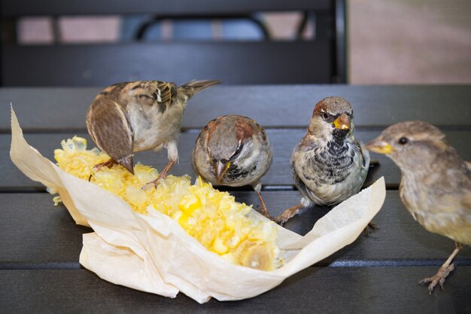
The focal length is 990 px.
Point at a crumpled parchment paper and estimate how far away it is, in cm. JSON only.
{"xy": [172, 247], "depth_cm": 60.9}
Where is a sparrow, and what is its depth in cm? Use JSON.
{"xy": [431, 183], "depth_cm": 62.3}
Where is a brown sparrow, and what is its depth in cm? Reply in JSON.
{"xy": [139, 120], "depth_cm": 86.9}
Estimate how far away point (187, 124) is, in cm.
104.9
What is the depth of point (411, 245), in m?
0.696
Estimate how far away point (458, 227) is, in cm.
62.0
